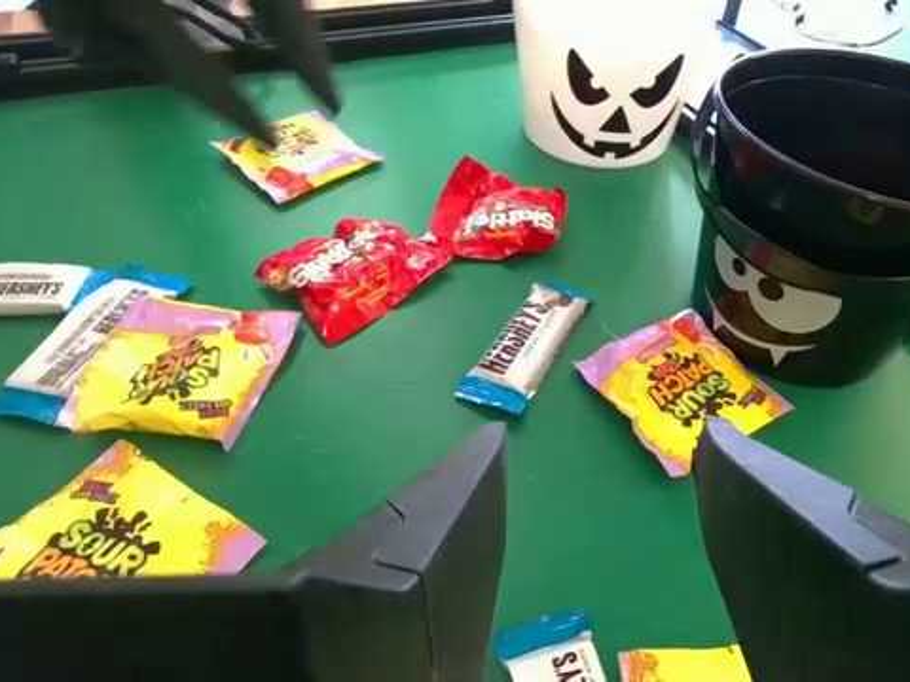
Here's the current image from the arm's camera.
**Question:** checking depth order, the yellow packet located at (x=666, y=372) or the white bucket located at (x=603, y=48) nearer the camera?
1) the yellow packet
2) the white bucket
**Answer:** 1) the yellow packet

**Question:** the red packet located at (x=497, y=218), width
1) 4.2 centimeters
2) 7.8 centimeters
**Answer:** 2) 7.8 centimeters

